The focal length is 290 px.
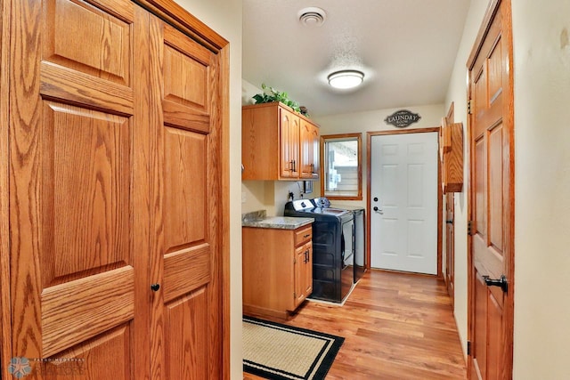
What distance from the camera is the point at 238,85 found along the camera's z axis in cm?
166

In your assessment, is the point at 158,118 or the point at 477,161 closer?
the point at 158,118

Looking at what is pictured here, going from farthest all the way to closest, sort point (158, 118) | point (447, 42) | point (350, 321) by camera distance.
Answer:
point (350, 321), point (447, 42), point (158, 118)

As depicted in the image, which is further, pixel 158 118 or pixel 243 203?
pixel 243 203

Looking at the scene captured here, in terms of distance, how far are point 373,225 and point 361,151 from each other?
109cm

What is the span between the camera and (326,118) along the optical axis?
453 centimetres

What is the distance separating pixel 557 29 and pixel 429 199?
361 centimetres

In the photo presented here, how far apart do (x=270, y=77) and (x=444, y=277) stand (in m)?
3.24

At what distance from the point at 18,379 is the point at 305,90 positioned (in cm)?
322

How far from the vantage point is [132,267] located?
1110mm

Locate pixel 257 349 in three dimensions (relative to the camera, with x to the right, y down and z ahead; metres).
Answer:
(-0.21, 1.23, 2.25)

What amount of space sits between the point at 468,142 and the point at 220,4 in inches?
65.7

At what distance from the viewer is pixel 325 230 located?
10.3 feet

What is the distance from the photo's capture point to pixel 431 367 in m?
1.98

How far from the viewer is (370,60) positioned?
2564 millimetres

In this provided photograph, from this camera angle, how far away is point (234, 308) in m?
1.66

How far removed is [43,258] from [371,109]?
4.06 metres

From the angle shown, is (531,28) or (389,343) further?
(389,343)

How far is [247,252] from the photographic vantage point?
2.90 metres

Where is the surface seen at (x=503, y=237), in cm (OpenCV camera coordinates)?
(81, 18, 109)

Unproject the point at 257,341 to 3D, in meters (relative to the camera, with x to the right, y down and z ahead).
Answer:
(-0.22, 1.22, 2.37)

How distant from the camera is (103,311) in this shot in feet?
3.31

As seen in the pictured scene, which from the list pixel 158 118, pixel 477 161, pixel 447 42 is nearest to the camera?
pixel 158 118
